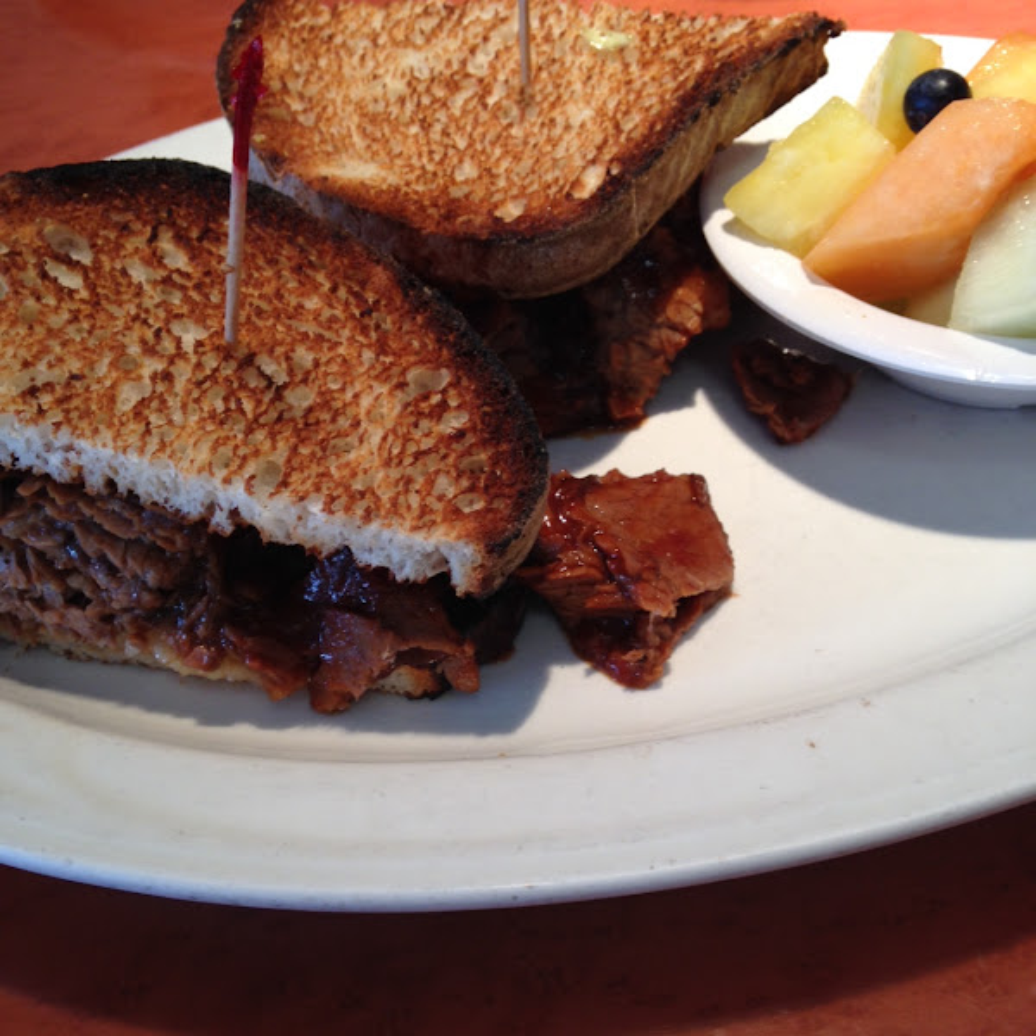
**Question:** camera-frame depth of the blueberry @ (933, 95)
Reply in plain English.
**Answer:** Relative to the camera, the blueberry @ (933, 95) sits at a depth of 13.4 inches.

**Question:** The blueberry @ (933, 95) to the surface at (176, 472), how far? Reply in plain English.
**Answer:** The surface at (176, 472) lies at a distance from the blueberry @ (933, 95) of about 7.0 inches.

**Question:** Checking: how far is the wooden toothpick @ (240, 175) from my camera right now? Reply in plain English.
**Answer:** The distance between the lens and the wooden toothpick @ (240, 175) is 11.5 inches.

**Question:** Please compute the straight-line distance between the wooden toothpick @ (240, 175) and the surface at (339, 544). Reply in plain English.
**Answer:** The segment joining the wooden toothpick @ (240, 175) and the surface at (339, 544) has a length of 2.8 inches.

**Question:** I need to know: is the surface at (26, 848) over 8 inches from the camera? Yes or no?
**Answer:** yes

